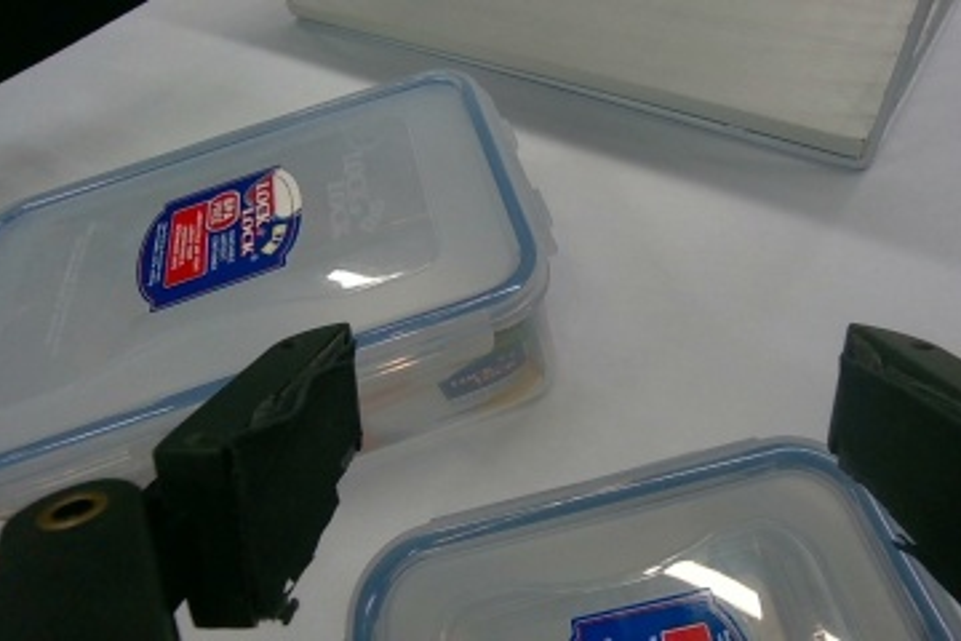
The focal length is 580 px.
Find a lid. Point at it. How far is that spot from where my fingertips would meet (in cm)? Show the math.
Where the fingertips would meet: at (589, 353), depth ≈ 11.2 cm
Lid: at (727, 543), depth ≈ 17.8 cm
Forward = object depth - fingertip depth = 17.8 - 11.2 = 6.6 cm
Right of the fingertips ≈ 4.8 cm
Down from the fingertips ≈ 6.2 cm
Total distance = √(forward² + right² + down²) = √(6.6² + 4.8² + 6.2²) = 10.2 cm
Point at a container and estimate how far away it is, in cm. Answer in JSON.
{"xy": [359, 215], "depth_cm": 18.2}
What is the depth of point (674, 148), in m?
0.282
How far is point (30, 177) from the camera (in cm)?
35.3
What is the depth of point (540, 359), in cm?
21.5
